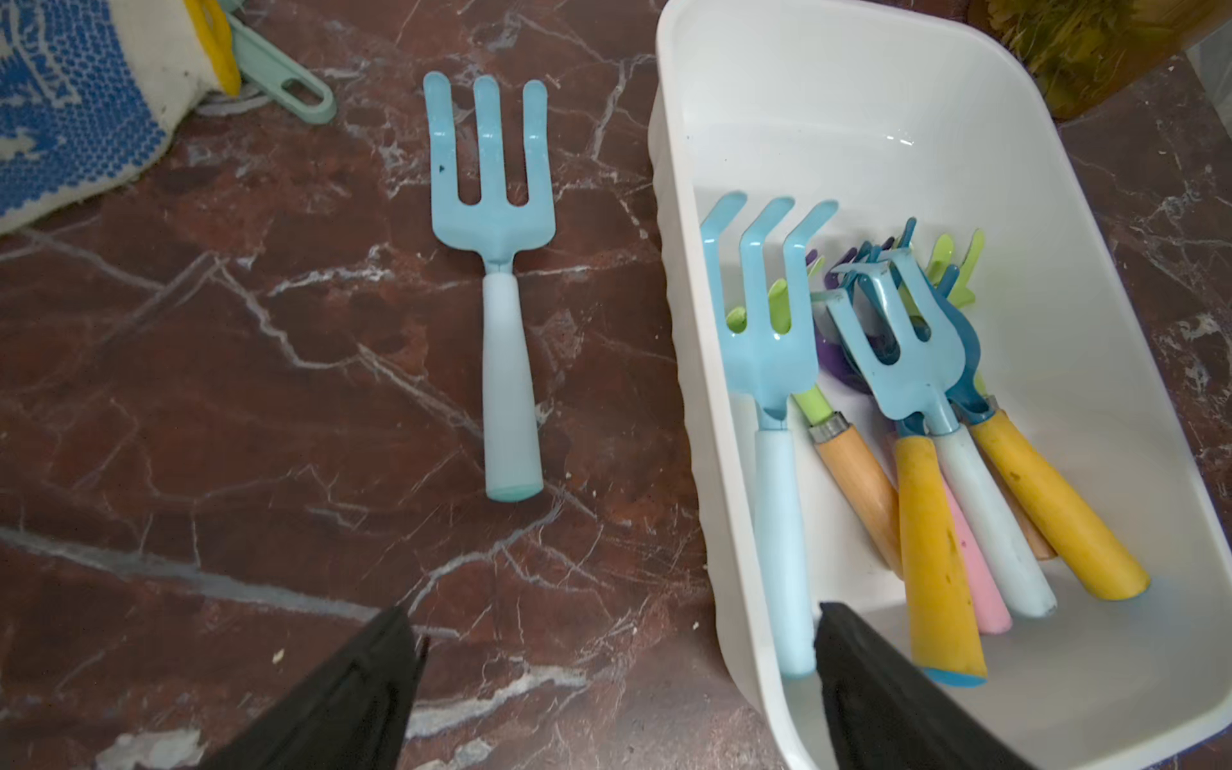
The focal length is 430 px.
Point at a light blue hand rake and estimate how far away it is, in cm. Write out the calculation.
Position in the image: (494, 228)
Edges: (484, 76), (511, 501)
Size in the image = √((511 - 484)² + (501 - 76)²) = 426 px
Actual size ≈ 20.5 cm
Depth = focal length · actual size / size in the image = 430 · 20.5 / 426 = 20.7 cm
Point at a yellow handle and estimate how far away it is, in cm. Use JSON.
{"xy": [1080, 536], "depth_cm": 21.9}
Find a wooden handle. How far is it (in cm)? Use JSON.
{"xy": [857, 471], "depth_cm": 22.6}
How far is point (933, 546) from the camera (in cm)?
19.7
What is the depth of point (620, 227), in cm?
25.8
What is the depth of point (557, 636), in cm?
19.5
